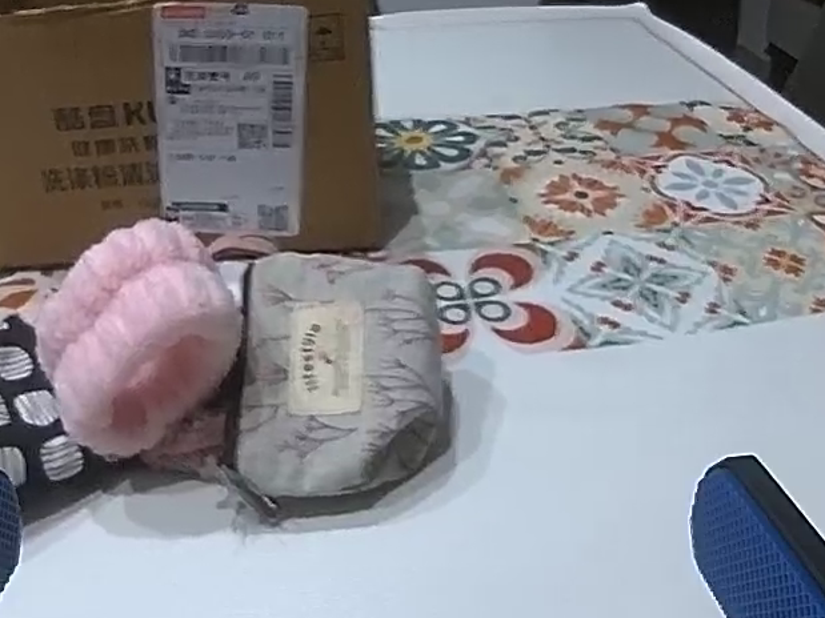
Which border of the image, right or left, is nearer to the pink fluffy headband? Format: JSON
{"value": "left"}

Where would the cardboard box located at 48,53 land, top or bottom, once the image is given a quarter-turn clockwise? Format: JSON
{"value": "top"}

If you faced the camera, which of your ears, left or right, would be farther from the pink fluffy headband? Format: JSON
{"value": "left"}

